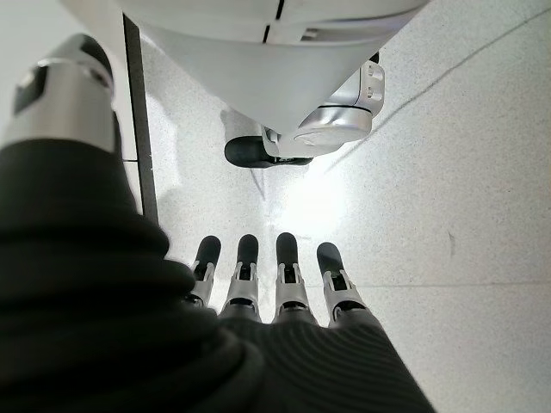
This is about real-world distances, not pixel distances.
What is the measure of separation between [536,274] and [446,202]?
23.7 centimetres

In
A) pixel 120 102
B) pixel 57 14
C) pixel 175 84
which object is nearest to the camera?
pixel 57 14

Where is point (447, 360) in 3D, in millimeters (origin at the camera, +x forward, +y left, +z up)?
(592, -406, -363)

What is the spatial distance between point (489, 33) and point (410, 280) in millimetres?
512

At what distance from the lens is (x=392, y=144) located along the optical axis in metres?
0.562

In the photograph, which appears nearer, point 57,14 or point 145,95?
point 57,14

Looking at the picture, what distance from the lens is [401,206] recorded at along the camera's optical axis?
1.871ft

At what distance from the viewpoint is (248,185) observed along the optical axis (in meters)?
0.588

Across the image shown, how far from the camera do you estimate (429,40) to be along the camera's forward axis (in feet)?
1.779

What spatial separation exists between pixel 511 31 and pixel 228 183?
2.055ft

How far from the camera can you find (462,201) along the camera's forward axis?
1.842 ft

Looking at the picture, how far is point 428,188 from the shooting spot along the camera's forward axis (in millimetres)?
564

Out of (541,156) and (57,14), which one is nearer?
(57,14)

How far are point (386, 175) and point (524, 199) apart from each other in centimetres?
26.8

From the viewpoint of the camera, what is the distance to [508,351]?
0.583 meters

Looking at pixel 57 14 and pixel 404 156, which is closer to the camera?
pixel 57 14

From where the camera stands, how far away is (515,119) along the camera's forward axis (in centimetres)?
54.2

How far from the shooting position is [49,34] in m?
0.332

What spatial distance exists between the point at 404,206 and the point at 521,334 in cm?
36.4

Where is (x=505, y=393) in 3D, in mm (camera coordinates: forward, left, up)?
(592, -536, -437)

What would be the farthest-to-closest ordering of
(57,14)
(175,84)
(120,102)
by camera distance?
(175,84), (120,102), (57,14)

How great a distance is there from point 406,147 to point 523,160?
222mm

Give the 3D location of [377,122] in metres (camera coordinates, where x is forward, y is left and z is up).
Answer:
(0.560, -0.247, 0.140)
